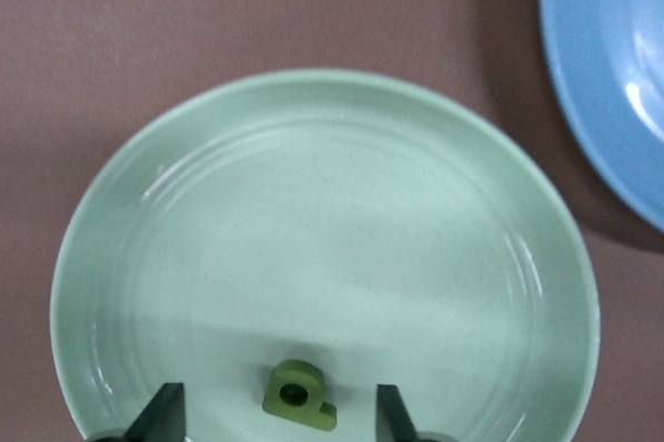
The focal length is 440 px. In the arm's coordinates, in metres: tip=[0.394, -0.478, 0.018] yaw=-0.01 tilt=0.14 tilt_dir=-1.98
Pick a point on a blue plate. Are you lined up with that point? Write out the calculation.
Blue plate: pixel (602, 23)
Going straight down, the gripper lands at: (283, 396)
Error right in the picture ≈ 0.106 m
Error up in the picture ≈ 0.136 m
Picture right, in the arm's axes = (cos(yaw), sin(yaw)) = (cos(-0.01), sin(-0.01)) = (1.000, -0.010)
Picture up, in the arm's axes = (-sin(yaw), cos(yaw)) = (0.010, 1.000)
Move = error right · picture right + error up · picture up = 0.106 · (1.000, -0.010) + 0.136 · (0.010, 1.000) = (0.107, 0.135) m
New position = tip + move = (0.394, -0.478) + (0.107, 0.135) = (0.501, -0.343) m
Distance to move = √(0.107² + 0.135²) = 0.172 m
Lined up (within 0.02 m)? 0.172 ≥ 0.02, so no
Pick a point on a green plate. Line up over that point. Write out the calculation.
Green plate: pixel (337, 220)
Going straight down, the gripper lands at: (283, 396)
Error right in the picture ≈ 0.022 m
Error up in the picture ≈ 0.072 m
Picture right, in the arm's axes = (cos(yaw), sin(yaw)) = (cos(-0.01), sin(-0.01)) = (1.000, -0.010)
Picture up, in the arm's axes = (-sin(yaw), cos(yaw)) = (0.010, 1.000)
Move = error right · picture right + error up · picture up = 0.022 · (1.000, -0.010) + 0.072 · (0.010, 1.000) = (0.023, 0.072) m
New position = tip + move = (0.394, -0.478) + (0.023, 0.072) = (0.417, -0.406) m
Distance to move = √(0.023² + 0.072²) = 0.076 m
Lined up already (within 0.02 m)? 0.076 ≥ 0.02, so no
